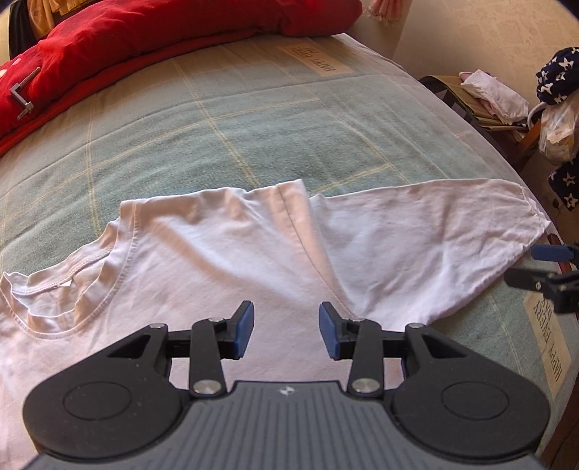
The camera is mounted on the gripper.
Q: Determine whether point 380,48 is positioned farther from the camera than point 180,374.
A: yes
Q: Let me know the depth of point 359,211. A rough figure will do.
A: 25 cm
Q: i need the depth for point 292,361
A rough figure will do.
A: 17 cm
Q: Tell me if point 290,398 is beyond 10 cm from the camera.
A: no
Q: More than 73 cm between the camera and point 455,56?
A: yes
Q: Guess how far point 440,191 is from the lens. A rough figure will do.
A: 28 cm
